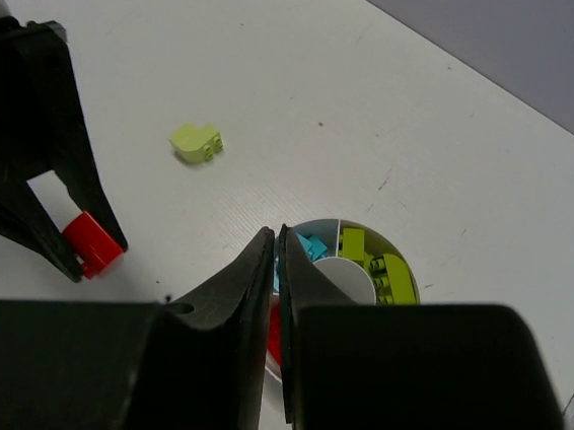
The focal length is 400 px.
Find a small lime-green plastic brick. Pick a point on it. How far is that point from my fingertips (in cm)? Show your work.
Where the fingertips would meet: at (277, 236), depth: about 14.9 cm
Small lime-green plastic brick: at (196, 145), depth: about 46.3 cm
Ahead = object depth - fingertip depth = 46.3 - 14.9 = 31.4 cm
Right of the fingertips: about -10.8 cm
Down from the fingertips: about -7.1 cm
Distance = sqrt(ahead^2 + right^2 + down^2) = sqrt(31.4^2 + (-10.8)^2 + (-7.1)^2) = 34.0 cm
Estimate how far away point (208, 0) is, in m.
0.606
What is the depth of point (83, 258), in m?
0.219
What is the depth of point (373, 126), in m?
0.513
